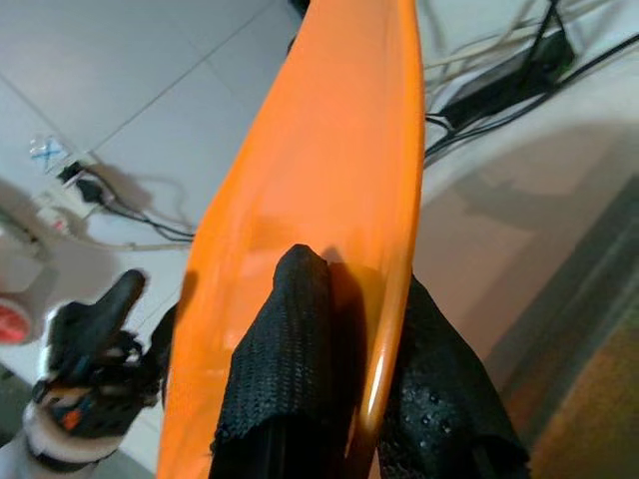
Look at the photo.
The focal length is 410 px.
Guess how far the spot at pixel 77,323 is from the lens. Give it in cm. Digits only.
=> 24.5
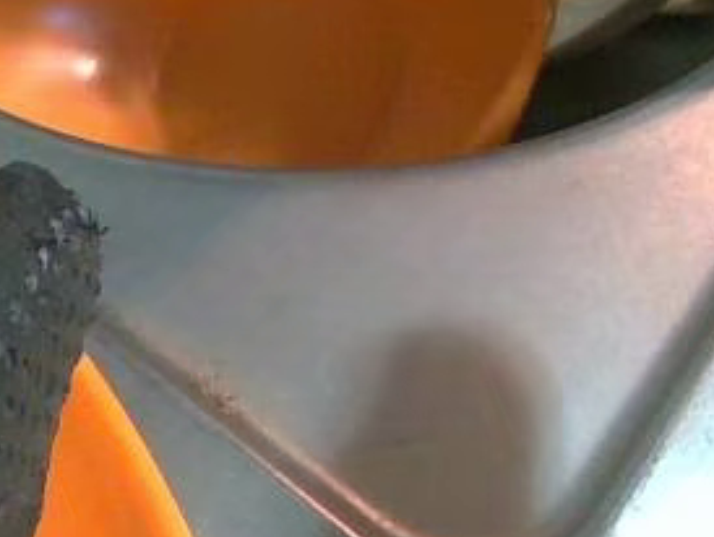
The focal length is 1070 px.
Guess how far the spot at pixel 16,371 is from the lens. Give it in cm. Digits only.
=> 7.9
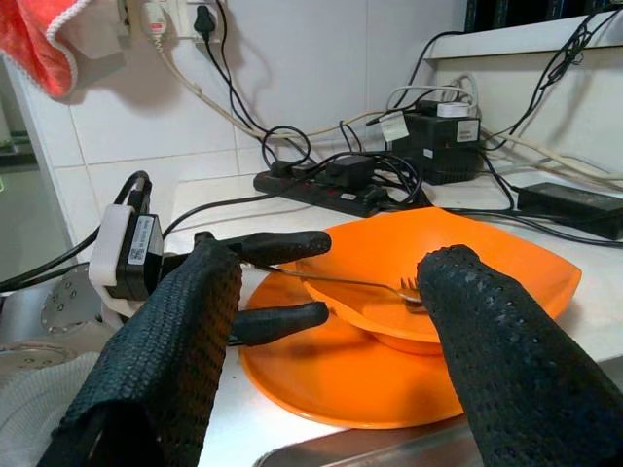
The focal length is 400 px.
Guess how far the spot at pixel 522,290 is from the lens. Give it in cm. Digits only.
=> 7.3
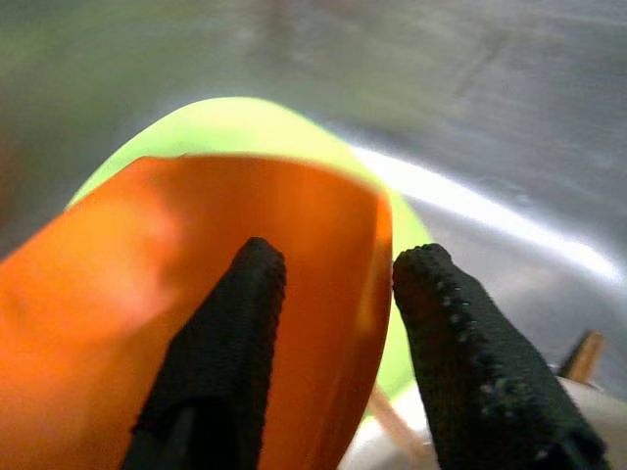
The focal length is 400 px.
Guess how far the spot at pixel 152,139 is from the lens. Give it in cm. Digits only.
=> 24.1
